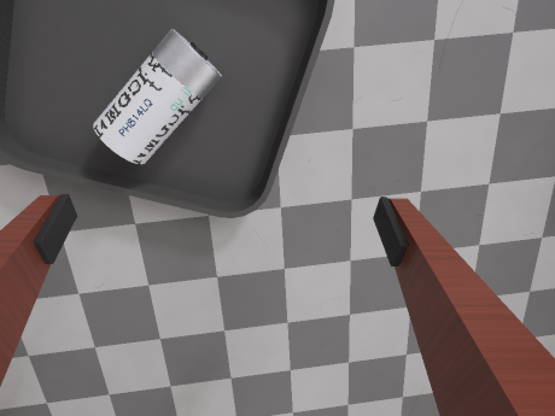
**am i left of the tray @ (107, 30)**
no

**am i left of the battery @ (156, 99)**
no

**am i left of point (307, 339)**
yes

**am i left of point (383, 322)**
yes

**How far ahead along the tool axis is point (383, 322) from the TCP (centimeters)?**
About 3.3 cm, forward only.

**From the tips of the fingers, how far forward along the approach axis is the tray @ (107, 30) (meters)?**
Roughly 0.074 m.

